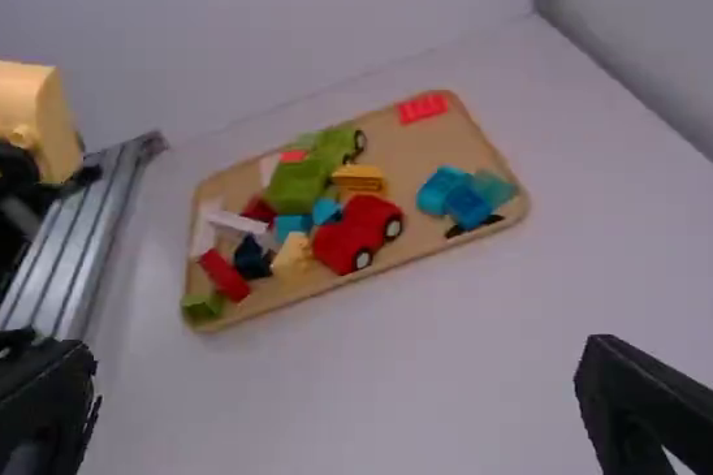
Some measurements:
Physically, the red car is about 92 mm in length.
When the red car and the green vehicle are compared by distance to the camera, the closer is the red car.
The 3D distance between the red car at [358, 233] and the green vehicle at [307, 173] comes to 121 mm.
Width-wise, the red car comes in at 57 mm.
